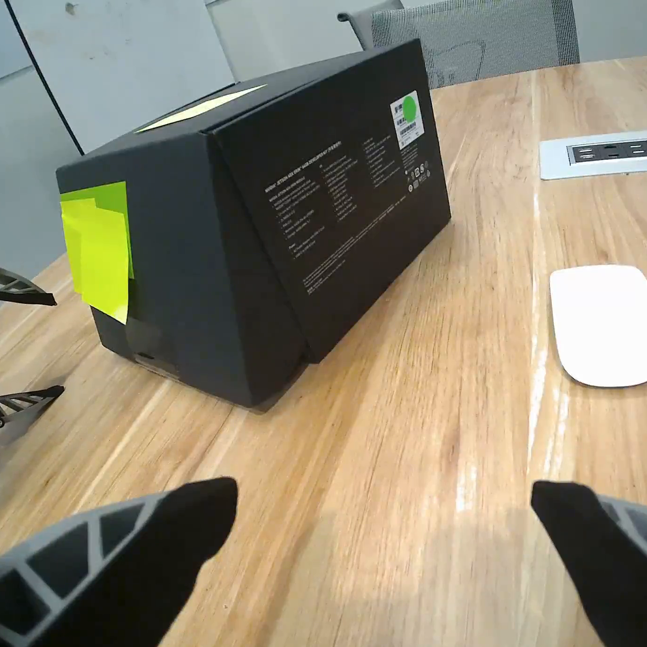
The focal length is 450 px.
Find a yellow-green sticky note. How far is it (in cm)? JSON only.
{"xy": [94, 214], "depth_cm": 30.4}
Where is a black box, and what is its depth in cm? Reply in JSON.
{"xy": [281, 204], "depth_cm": 25.4}
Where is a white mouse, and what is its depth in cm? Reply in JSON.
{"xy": [610, 336], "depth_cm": 24.6}
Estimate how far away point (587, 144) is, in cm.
48.3
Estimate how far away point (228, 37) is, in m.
2.53
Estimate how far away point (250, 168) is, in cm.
23.2
